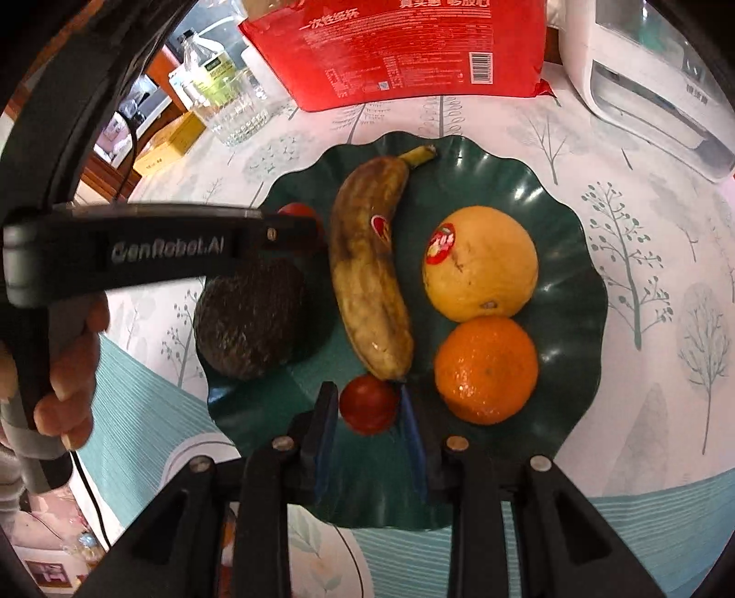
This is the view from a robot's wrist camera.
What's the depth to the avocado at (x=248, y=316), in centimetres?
around 12.1 cm
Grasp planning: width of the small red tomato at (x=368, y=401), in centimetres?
around 2.6 cm
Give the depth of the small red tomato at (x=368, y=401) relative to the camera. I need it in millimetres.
around 111 mm
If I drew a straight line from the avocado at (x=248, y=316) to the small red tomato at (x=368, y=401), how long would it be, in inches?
around 2.6 in
